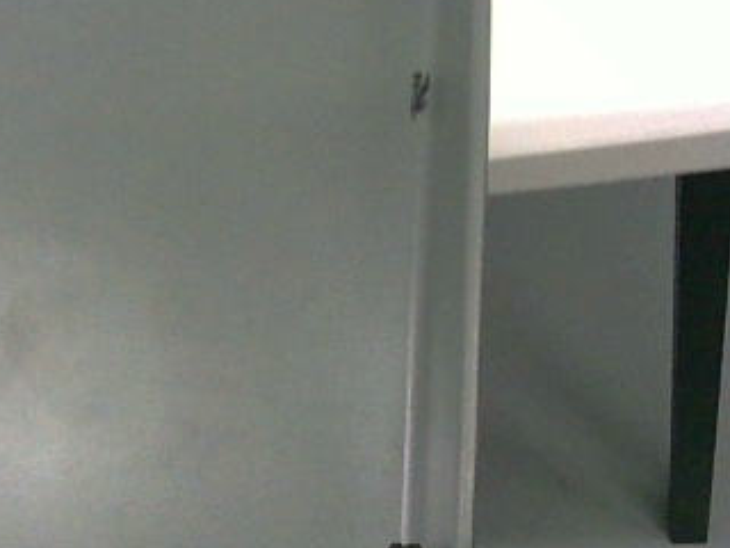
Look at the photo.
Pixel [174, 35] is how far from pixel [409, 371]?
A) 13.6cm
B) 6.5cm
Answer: B) 6.5cm
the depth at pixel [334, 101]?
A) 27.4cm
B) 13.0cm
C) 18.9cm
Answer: B) 13.0cm
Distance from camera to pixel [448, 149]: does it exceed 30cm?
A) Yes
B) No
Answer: B) No
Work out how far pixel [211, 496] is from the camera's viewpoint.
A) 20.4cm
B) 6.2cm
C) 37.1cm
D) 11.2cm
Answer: D) 11.2cm
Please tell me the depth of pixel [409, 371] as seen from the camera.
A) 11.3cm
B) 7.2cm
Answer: A) 11.3cm
